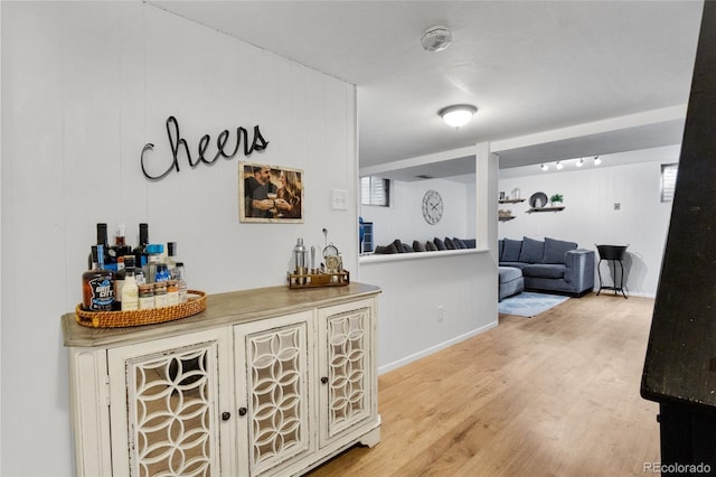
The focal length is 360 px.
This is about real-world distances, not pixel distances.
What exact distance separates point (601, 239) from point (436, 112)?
5.09 meters

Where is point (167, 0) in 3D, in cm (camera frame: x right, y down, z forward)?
(-83, -103, 156)

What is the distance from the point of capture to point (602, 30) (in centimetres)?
184

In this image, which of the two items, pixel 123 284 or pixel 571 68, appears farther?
pixel 571 68

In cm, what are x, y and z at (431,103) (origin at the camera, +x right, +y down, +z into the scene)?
(58, -107, 286)

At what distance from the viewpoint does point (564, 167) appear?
21.3ft

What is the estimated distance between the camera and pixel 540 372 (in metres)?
2.85

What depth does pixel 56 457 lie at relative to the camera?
1363 millimetres

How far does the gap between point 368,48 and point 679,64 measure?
74.9 inches

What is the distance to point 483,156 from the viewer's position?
411 centimetres

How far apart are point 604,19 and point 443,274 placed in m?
2.22

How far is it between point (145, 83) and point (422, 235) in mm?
6416

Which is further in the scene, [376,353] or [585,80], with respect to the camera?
[585,80]

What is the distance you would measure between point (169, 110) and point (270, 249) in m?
0.83

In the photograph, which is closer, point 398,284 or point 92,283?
point 92,283

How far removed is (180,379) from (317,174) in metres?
1.36

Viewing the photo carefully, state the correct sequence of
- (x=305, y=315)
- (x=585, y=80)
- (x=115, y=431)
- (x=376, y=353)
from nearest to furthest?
(x=115, y=431) < (x=305, y=315) < (x=376, y=353) < (x=585, y=80)

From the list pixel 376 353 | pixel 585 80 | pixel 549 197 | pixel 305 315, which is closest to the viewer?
pixel 305 315

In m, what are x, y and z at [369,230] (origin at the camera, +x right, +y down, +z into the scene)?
(0.21, -0.15, 6.58)

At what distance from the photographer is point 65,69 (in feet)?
4.57

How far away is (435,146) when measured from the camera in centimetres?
436

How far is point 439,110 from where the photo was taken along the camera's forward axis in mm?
3008

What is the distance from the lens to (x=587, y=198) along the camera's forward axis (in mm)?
6586
